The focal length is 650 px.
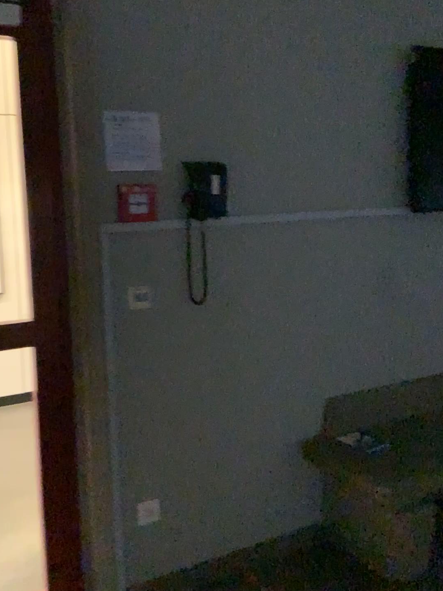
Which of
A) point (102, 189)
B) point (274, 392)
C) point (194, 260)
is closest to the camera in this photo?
point (102, 189)

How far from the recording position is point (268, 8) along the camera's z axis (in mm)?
2535

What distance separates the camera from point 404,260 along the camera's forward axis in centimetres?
307

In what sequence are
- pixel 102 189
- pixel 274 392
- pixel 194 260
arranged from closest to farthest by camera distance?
pixel 102 189, pixel 194 260, pixel 274 392

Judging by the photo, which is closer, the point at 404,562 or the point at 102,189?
the point at 102,189

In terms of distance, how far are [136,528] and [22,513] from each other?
1011mm

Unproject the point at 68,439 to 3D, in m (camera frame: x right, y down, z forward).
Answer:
(-0.55, 0.51, 2.36)

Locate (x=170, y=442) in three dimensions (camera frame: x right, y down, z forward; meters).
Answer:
(-0.20, 0.56, 2.54)

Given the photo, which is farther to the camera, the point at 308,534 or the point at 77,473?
the point at 308,534

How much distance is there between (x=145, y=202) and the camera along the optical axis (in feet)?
7.76

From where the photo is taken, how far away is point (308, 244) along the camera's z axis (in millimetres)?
2775

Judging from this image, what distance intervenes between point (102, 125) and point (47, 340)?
78 cm

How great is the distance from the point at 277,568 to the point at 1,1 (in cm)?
232

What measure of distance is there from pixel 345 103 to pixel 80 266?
4.45ft

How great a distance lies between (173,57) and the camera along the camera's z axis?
2.36 metres

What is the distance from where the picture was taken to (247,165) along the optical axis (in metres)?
2.57

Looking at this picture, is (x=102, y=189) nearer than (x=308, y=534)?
Yes

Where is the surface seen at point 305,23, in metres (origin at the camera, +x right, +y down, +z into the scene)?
(0.35, -1.12, 2.63)

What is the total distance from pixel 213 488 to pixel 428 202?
1593mm

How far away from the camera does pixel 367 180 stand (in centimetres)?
290

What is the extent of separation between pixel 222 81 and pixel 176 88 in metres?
0.20

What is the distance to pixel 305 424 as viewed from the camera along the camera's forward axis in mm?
2877

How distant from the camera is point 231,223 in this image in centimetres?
257
